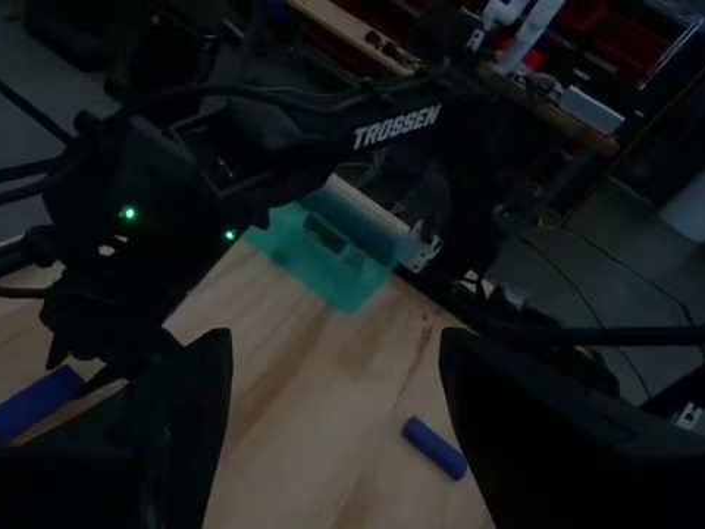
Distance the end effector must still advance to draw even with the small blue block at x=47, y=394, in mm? 226 millimeters from the fingertips.
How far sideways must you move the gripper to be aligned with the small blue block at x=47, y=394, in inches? Just about 8.2 inches left.
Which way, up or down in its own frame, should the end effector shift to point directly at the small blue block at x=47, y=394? You'd move down.
